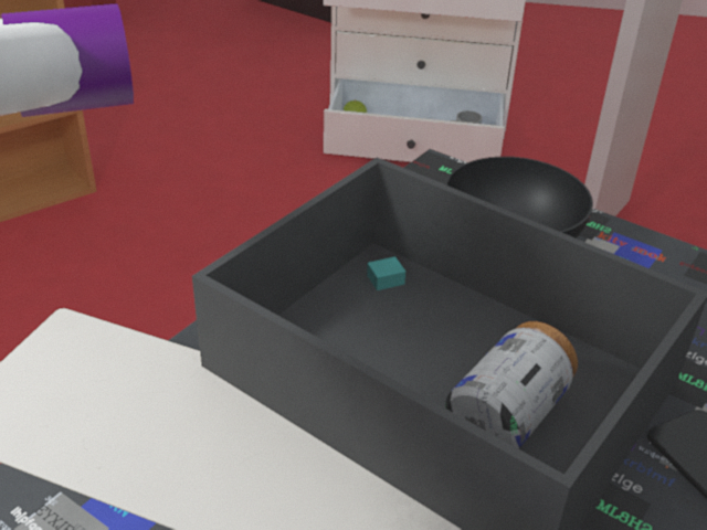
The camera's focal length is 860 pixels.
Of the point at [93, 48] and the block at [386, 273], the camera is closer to the point at [93, 48].
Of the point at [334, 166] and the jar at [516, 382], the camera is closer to the jar at [516, 382].
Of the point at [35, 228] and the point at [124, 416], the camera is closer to the point at [124, 416].
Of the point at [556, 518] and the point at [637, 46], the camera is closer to the point at [556, 518].
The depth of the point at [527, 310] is 98cm.
